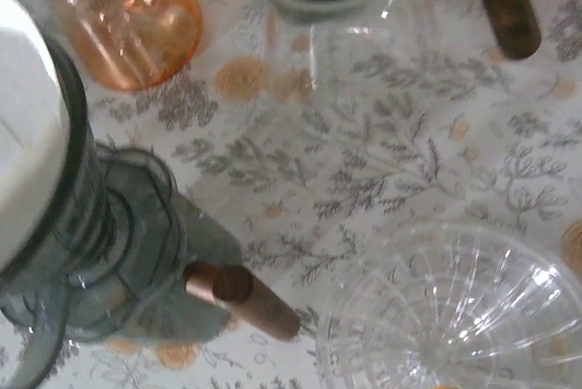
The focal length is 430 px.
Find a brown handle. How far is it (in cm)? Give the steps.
Location: (231, 288)
Endpoints: (234, 315), (254, 275)
Size in pixels = √((254 − 234)² + (315 − 275)²) = 45 px
Real size ≈ 2.0 cm
Depth = focal length × real size ÷ size in pixels = 430 × 2.0 ÷ 45 = 19.1 cm
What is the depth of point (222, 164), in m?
0.304
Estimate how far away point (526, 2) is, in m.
0.219
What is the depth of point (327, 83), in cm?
30.5
